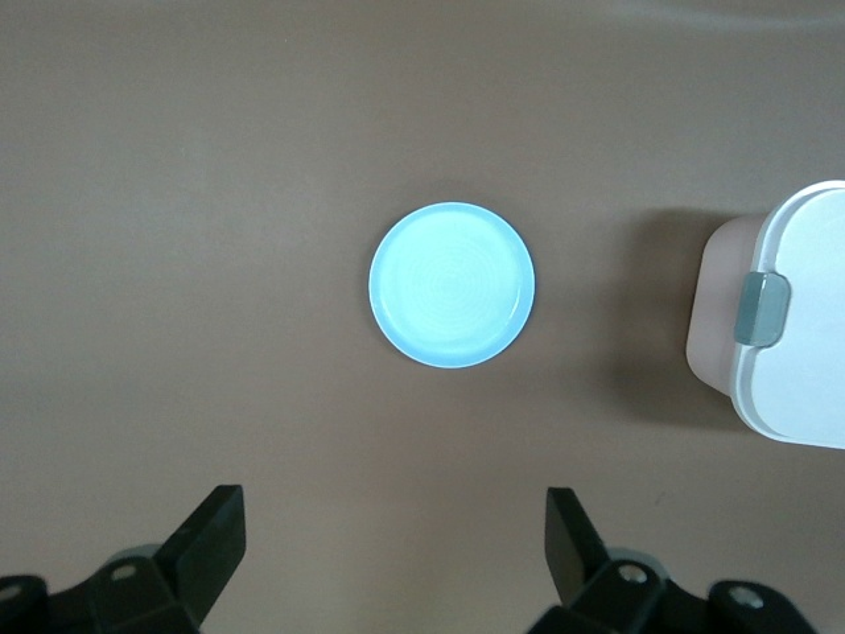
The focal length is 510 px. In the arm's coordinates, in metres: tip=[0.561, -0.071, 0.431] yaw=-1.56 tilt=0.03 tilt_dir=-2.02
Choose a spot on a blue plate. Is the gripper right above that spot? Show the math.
Blue plate: at (453, 270)
Where the gripper would land: (406, 338)
Error right in the picture ≈ 0.056 m
Error up in the picture ≈ 0.077 m
Picture right, in the arm's axes = (cos(yaw), sin(yaw)) = (cos(-1.56), sin(-1.56)) = (0.011, -1.000)
Picture up, in the arm's axes = (-sin(yaw), cos(yaw)) = (1.000, 0.011)
Move = error right × picture right + error up × picture up = 0.056 × (0.011, -1.000) + 0.077 × (1.000, 0.011) = (0.078, -0.055) m
Goal = tip + move = (0.561, -0.071) + (0.078, -0.055) = (0.639, -0.126) m
Distance to move = √(0.078² + (-0.055)²) = 0.095 m
Lined up (within 0.02 m)? 0.095 ≥ 0.02, so no
